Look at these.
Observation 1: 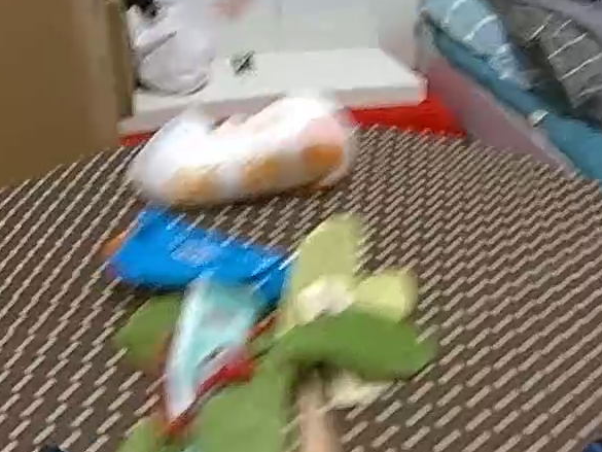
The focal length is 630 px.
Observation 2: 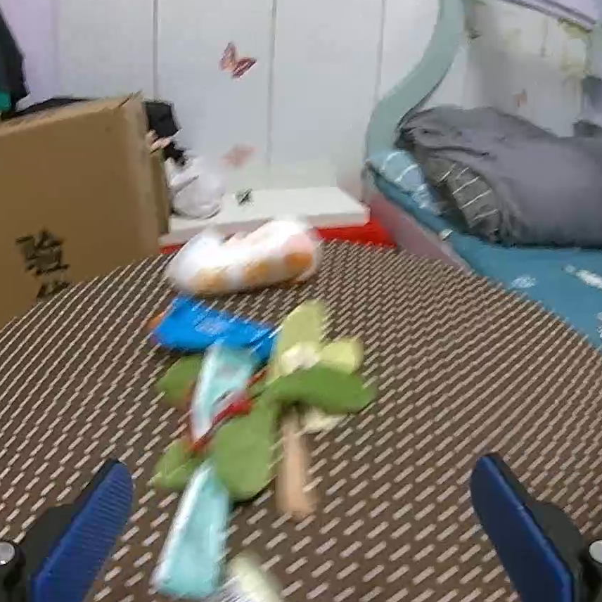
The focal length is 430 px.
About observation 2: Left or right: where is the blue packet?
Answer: Left
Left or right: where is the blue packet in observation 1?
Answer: Left
